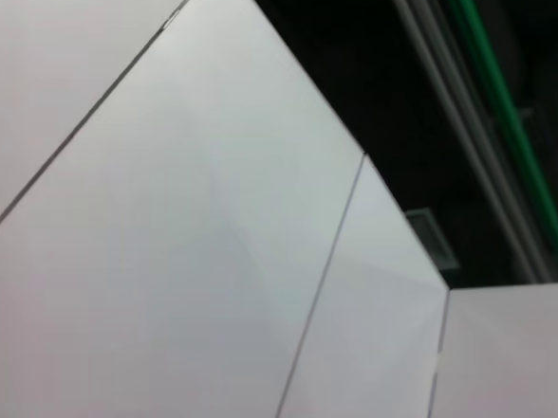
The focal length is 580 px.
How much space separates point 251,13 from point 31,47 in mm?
350

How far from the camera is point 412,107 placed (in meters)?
2.055

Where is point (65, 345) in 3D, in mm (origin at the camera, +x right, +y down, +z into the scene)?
(-187, 120, 503)

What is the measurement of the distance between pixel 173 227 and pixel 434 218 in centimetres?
205.6

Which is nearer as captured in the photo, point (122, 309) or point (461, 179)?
point (122, 309)

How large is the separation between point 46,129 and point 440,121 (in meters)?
1.738

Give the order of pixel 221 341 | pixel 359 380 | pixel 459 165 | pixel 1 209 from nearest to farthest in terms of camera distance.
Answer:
pixel 1 209 < pixel 221 341 < pixel 359 380 < pixel 459 165

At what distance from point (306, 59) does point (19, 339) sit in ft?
5.689

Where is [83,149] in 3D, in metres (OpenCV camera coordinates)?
(-0.188, -0.057, 0.553)

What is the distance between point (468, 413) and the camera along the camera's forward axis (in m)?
0.950

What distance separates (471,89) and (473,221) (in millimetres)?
706

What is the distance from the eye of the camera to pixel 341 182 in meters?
0.905

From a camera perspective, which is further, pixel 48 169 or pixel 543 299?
pixel 543 299

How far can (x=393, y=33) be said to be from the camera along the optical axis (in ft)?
6.085

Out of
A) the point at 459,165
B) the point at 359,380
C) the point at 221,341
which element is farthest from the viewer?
the point at 459,165

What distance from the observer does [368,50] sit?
1.937 m

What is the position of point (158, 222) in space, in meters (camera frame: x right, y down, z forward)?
(-0.127, 0.014, 0.606)

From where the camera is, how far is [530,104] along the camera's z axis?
6.840 ft

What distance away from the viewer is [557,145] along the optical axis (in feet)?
7.101

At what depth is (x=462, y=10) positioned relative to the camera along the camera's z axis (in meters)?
1.775

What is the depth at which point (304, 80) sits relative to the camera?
876mm

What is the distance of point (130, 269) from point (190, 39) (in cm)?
29.2
